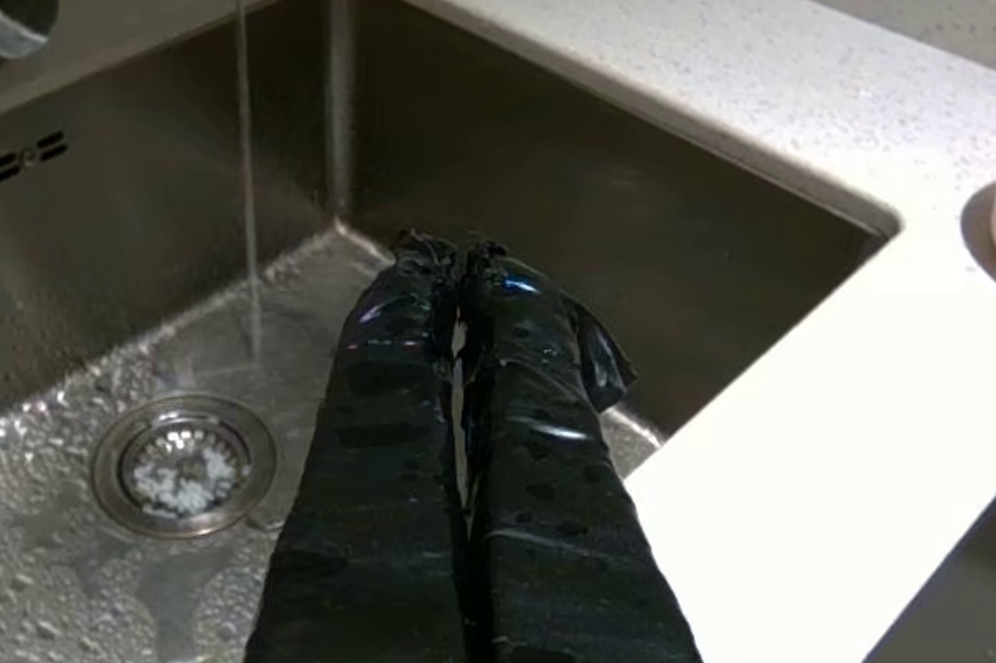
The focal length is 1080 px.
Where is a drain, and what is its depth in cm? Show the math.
Pixel: (183, 459)
Edge pixels: (93, 465), (274, 465)
Apparent span = 274 − 93 = 181 px
Physical span ≈ 11.4 cm
Distance from the camera = focal length × physical span ÷ apparent span = 1080 × 11.4 ÷ 181 = 68.0 cm
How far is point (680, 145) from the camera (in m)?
0.584
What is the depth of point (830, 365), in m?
0.435
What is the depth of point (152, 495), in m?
0.664
